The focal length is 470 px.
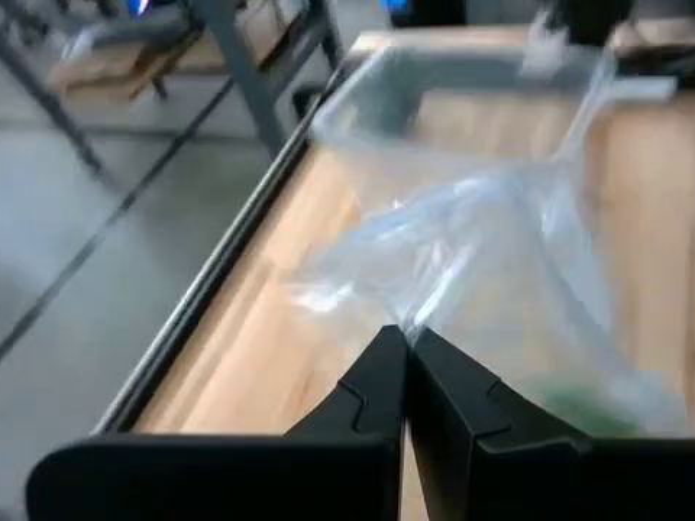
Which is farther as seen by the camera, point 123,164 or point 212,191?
point 123,164

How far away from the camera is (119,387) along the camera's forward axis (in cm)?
158.4

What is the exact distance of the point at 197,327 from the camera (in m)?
0.552

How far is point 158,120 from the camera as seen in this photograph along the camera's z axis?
2.683 metres

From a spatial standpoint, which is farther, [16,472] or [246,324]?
[16,472]

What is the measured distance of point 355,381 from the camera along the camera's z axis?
0.074m

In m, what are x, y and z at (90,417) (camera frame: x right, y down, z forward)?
(-0.835, 0.512, 1.539)

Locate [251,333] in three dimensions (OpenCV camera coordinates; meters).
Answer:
(-0.107, 0.082, 0.526)

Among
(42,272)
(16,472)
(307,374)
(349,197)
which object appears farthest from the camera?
(42,272)

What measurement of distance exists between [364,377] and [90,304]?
2080mm

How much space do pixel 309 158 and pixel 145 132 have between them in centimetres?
226.6

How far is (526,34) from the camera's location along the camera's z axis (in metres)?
0.764

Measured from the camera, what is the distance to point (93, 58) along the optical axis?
6.959 ft

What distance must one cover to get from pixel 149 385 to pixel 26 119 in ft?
11.099

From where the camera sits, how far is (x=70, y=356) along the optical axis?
1.734 m

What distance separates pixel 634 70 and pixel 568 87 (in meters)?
0.092

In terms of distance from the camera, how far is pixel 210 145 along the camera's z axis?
238.6cm
